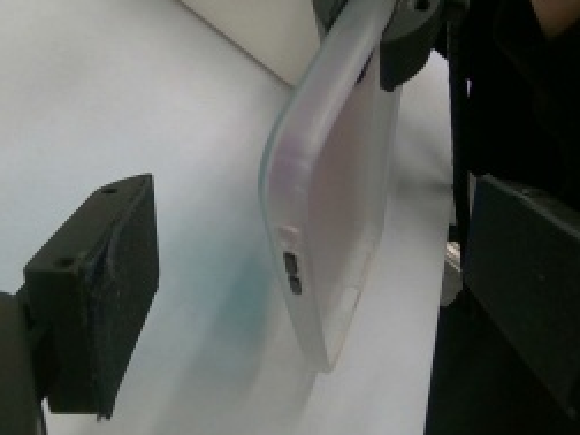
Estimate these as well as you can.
> Of the two, point 93,109 and point 376,132, which is closest to the camera?
Point 376,132
> From where the camera stands, is point 118,97 or point 314,125 closer?
Point 314,125
> Point 422,240 is less than 20 centimeters from camera, true? (Y/N)
N
> Which of these is closer to the viewer: point 344,21 or point 176,304?
Point 344,21
> Straight-line distance, point 376,132 to point 344,21?
Around 6.1 centimeters
